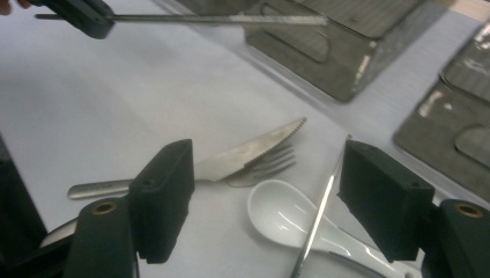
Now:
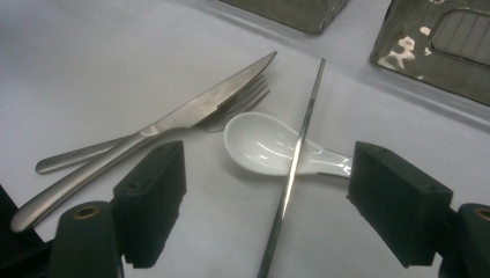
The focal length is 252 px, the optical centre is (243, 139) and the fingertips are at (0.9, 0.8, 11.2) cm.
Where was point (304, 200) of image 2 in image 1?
[313, 275]
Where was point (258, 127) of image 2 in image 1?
[281, 197]
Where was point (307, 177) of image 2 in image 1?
[320, 253]
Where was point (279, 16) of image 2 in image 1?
[311, 77]
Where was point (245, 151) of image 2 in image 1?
[265, 218]
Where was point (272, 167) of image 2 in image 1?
[288, 238]
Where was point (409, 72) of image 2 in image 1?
[430, 160]
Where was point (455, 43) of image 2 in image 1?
[478, 151]
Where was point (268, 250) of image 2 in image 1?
out of view
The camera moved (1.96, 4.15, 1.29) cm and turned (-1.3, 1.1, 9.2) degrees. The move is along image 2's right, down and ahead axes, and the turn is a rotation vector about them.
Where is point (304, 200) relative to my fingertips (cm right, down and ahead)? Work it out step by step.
In image 1: (313, 275)
Lens distortion: small
Corrected for the turn = (313, 275) rotated by (1.3, -1.1, -9.2) degrees = (327, 255)
Shift in y = 255 - 200 = 55 px
Pixels from centre = 255 - 139 = 116 px
Depth = (focal length · move down - pixels from centre · move ahead) / shift = (252 · 4.15 - 116 · 1.29) / 55 = (1045.8 - 149.64) / 55 = 896.16 / 55 = 16.3 cm
Right of the camera = (x - centre x) · depth / focal length = (304 - 243) · 16.3 / 252 = 3.9 cm
Down from the camera = (y - centre y) · depth / focal length = (200 - 139) · 16.3 / 252 = 3.9 cm
From the fingertips = (right, down, depth) - fingertips = (3.9, 3.9, 16.3) - (0.9, 0.8, 11.2) = (3.0, 3.1, 5.1) cm
Between the fingers? no
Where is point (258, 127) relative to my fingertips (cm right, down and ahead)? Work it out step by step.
In image 1: (281, 197)
Lens distortion: small
Corrected for the turn = (281, 197) rotated by (1.3, -1.1, -9.2) degrees = (284, 185)
Shift in y = 185 - 127 = 58 px
Pixels from centre = 185 - 139 = 46 px
Depth = (focal length · move down - pixels from centre · move ahead) / shift = (252 · 4.15 - 46 · 1.29) / 58 = (1045.8 - 59.34) / 58 = 986.46 / 58 = 17.0 cm
Right of the camera = (x - centre x) · depth / focal length = (258 - 243) · 17.0 / 252 = 1.0 cm
Down from the camera = (y - centre y) · depth / focal length = (127 - 139) · 17.0 / 252 = -0.8 cm
From the fingertips = (right, down, depth) - fingertips = (1.0, -0.8, 17.0) - (0.9, 0.8, 11.2) = (0.1, -1.6, 5.8) cm
Between the fingers? no
